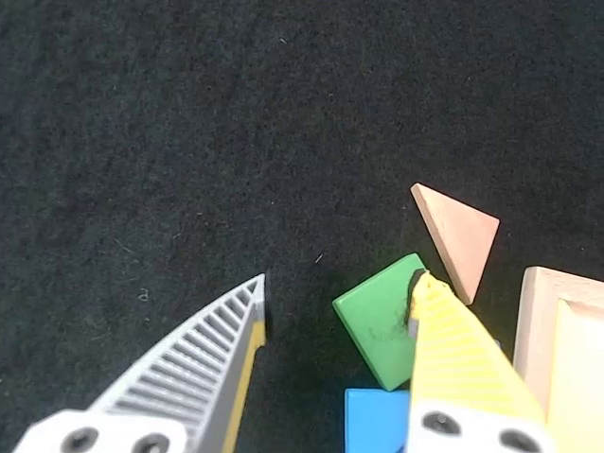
1. Quick check: how far is the green square at (373,326) from the spot at pixel (337,246)?
Best guess: 32 mm.
2. Quick check: how far is the spot at pixel (210,220) from the spot at pixel (91,155)?
Best guess: 51 mm.
3. Quick check: how far is the spot at pixel (582,89) from the spot at pixel (101,46)?
Best guess: 200 mm.
4. Quick check: how far is the spot at pixel (115,280) from the spot at pixel (198,20)?
Best guess: 108 mm.
5. distance from camera to the spot at pixel (115,280)?
About 152 mm from the camera.
